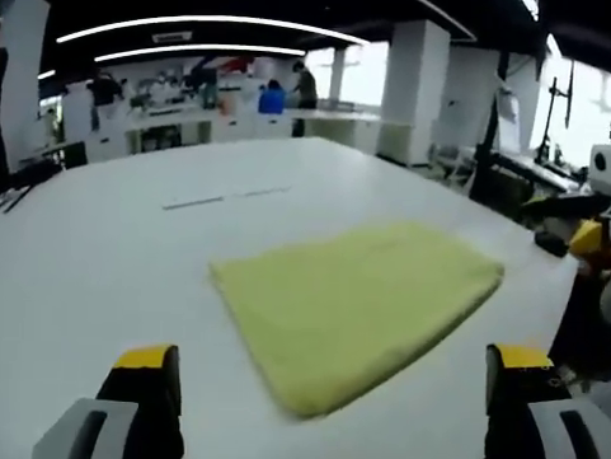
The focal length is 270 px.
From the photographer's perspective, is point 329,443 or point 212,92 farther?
point 212,92

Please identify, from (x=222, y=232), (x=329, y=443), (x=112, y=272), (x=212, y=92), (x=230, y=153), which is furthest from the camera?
(x=212, y=92)

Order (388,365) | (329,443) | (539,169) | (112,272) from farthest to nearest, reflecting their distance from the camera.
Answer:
(539,169), (112,272), (388,365), (329,443)

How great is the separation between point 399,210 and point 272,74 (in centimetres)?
618.7

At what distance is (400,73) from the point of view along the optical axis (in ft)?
11.680

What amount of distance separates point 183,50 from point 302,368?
20.780 ft

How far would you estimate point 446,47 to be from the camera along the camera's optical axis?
10.492 ft

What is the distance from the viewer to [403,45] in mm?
3341

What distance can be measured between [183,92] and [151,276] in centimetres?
583.7

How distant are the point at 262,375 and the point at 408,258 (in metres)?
0.267

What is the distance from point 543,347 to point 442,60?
458.7cm

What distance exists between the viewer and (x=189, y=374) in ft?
0.637

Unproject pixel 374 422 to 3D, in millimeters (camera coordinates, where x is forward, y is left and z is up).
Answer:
(164, -49, -149)

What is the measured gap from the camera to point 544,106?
8.292 feet

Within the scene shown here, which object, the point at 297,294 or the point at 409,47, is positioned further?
the point at 409,47

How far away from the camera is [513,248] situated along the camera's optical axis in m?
0.419

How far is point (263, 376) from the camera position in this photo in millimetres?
202

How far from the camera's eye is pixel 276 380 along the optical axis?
0.197 meters

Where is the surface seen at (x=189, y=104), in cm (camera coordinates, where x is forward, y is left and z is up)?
(471.3, 239.4, 251.0)

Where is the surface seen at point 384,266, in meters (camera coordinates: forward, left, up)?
(0.352, -0.106, -0.050)

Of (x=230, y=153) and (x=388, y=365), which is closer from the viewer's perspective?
(x=388, y=365)

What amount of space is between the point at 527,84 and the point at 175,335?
4.911 m

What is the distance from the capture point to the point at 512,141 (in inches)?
27.16
